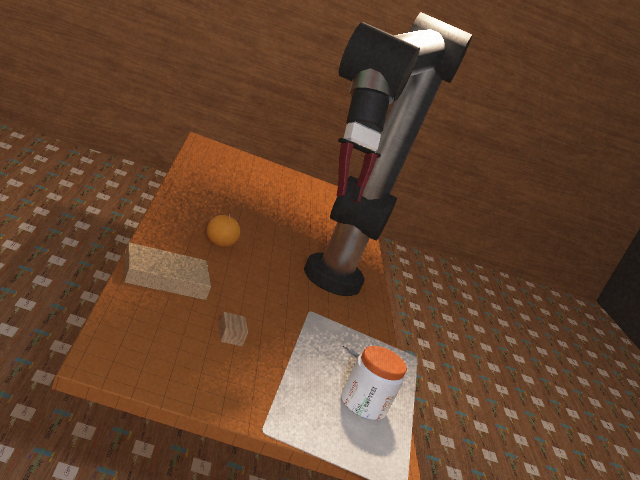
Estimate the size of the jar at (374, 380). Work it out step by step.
Physical size ~ 12.8 cm
Edge pixels: (357, 415), (390, 350)
Size in the image = sqrt((390 - 357)**2 + (415 - 350)**2) = 73 px
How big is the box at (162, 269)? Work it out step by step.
Physical size ~ 16.8 cm
Edge pixels: (124, 261), (209, 281)
Size in the image = sqrt((209 - 124)**2 + (281 - 261)**2) = 87 px
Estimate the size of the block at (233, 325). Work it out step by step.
Physical size ~ 5.5 cm
Edge pixels: (230, 343), (236, 315)
Size in the image = sqrt((236 - 230)**2 + (343 - 315)**2) = 29 px
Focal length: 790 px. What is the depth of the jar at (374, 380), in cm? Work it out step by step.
Depth = focal length * physical size / size in the image = 790 * 12.8 / 73 = 138.5 cm
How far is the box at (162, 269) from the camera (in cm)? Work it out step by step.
Depth = focal length * physical size / size in the image = 790 * 16.8 / 87 = 152.6 cm
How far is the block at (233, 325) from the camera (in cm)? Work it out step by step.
Depth = focal length * physical size / size in the image = 790 * 5.5 / 29 = 149.8 cm
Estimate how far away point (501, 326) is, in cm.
382.4
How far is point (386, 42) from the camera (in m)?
1.424
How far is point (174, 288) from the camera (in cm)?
151.4
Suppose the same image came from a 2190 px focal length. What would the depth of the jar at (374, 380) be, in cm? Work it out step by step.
Depth = focal length * physical size / size in the image = 2190 * 12.8 / 73 = 384.0 cm
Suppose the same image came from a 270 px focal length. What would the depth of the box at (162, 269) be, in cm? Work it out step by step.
Depth = focal length * physical size / size in the image = 270 * 16.8 / 87 = 52.1 cm
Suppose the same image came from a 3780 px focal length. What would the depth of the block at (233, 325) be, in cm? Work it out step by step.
Depth = focal length * physical size / size in the image = 3780 * 5.5 / 29 = 716.9 cm
